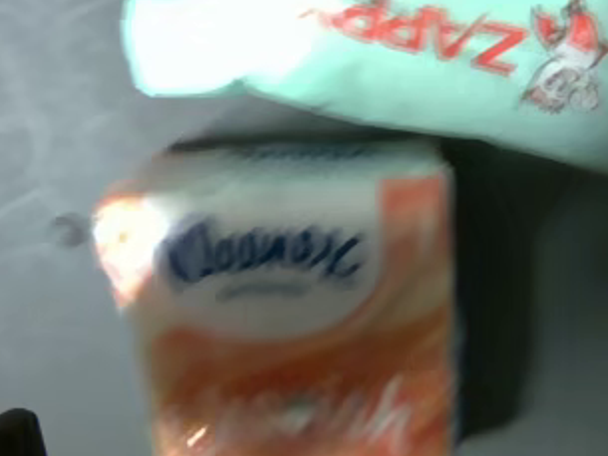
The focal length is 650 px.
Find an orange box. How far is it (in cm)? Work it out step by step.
Position in the image: (274, 249)
Edge pixels: (143, 361), (452, 344)
Size in the image = √((452 − 143)² + (361 − 344)²) = 309 px
True size ≈ 4.8 cm
Distance = focal length × true size / size in the image = 650 × 4.8 / 309 = 10.1 cm
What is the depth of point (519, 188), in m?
0.126
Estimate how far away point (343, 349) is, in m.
0.100
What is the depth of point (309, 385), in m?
0.101
